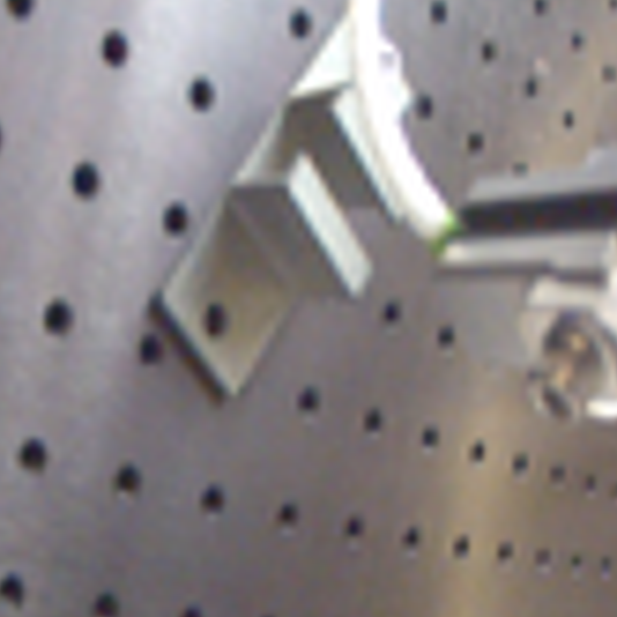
Q1. Estimate the true distance between the surface at 338,367 and the surface at 412,26. (Unit: centimeters) A rough figure will do. Say it as you would aloud.
A1. Eight centimetres

Q2. Estimate the true distance between the surface at 494,397 and the surface at 70,196. (Unit: centimeters) A rough figure will do. Say it as you would aloud.
A2. Fifteen centimetres

Q3. Estimate the true distance between the surface at 605,434 and the surface at 144,226. (Unit: centimeters) A rough figure will do. Say it as you would aloud.
A3. Twenty-one centimetres

